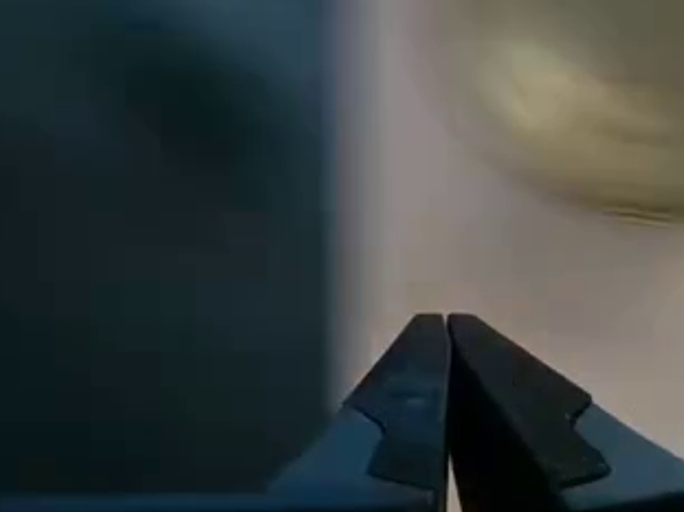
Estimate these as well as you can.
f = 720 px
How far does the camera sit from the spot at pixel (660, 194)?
Estimated at 15.3 centimeters.
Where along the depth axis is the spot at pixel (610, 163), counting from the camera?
Its depth is about 15.6 centimeters.
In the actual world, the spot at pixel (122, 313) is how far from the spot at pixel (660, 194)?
~29.0 centimeters
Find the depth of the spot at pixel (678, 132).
Maybe 15.0 centimeters.
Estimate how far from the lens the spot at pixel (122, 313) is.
Roughly 37.5 centimeters.
